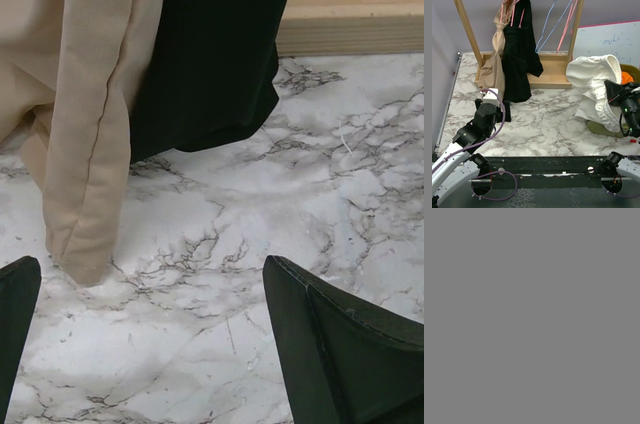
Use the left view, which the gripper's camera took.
### Does the hanging tan shorts located at (87, 133) appear on the left or right relative to the tool tip?
Left, no doubt.

### Compute the distance along the gripper's forward axis from the finger tips to the hanging tan shorts located at (87, 133). [millimetres]
Approx. 71 millimeters.

